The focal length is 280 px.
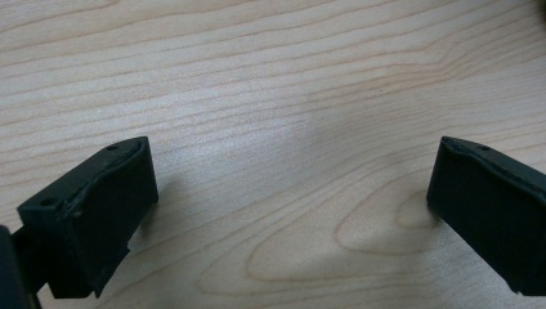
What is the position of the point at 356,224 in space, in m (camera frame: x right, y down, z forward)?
(0.030, 0.025, 0.100)

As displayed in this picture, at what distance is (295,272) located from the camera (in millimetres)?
94

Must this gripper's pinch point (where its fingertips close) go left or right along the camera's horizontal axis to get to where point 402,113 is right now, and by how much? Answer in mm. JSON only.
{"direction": "right", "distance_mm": 48}

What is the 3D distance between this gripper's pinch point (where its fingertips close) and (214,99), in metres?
0.035

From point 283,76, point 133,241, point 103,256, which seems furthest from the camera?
point 283,76

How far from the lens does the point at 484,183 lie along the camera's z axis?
68 millimetres

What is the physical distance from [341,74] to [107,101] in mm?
99

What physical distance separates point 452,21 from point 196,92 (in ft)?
0.411

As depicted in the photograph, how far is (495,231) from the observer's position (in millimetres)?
66

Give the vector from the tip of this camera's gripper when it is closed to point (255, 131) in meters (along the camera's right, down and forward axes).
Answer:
(-0.012, -0.004, 0.003)

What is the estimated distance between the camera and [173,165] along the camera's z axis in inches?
4.15

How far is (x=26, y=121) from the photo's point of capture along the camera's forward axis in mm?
110

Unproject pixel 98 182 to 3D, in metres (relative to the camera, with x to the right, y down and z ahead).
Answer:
(-0.039, 0.006, 0.061)

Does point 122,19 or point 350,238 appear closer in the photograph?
point 350,238

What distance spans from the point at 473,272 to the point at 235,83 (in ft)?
0.365

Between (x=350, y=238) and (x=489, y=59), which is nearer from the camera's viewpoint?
(x=350, y=238)

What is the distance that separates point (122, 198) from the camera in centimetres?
6.9

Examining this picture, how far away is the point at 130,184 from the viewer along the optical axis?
2.84 inches

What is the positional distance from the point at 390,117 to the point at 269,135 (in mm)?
50

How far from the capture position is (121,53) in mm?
122

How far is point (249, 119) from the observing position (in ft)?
0.369

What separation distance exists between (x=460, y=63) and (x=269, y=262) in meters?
0.119

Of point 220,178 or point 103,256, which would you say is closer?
point 103,256

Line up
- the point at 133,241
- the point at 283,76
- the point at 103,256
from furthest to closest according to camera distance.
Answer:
the point at 283,76 → the point at 133,241 → the point at 103,256

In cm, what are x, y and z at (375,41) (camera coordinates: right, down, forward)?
(4.7, -5.2, 12.7)

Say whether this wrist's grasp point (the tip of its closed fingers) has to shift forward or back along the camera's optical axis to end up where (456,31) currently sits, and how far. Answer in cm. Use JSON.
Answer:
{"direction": "forward", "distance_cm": 2.3}

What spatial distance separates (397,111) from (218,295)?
97 millimetres
